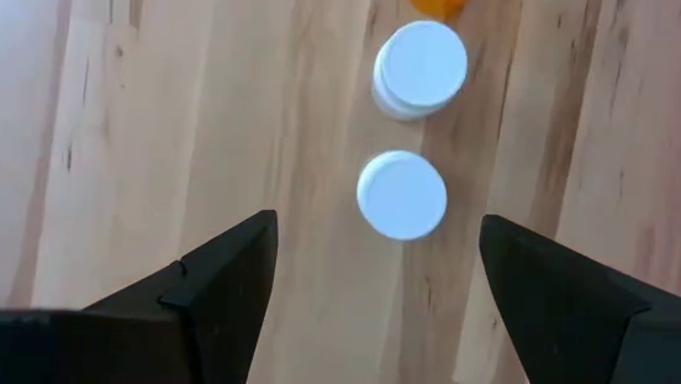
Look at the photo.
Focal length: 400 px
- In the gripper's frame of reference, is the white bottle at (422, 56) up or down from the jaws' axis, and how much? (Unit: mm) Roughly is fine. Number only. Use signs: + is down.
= -41
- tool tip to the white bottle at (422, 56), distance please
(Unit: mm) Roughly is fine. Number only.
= 87
